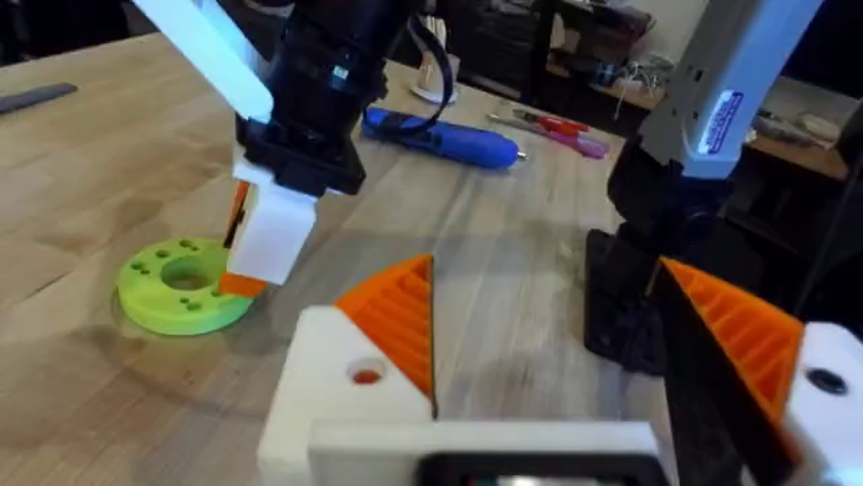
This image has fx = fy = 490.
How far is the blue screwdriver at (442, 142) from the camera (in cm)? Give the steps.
Actual size ~ 4.3 cm
Opposite edges: (440, 156), (447, 123)
Size in the image = sqrt((447 - 440)**2 + (156 - 123)**2) = 34 px
Distance from the camera = focal length * actual size / size in the image = 490 * 4.3 / 34 = 62.0 cm
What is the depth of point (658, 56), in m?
2.202
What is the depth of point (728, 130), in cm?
35.1
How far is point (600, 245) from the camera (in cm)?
54.5
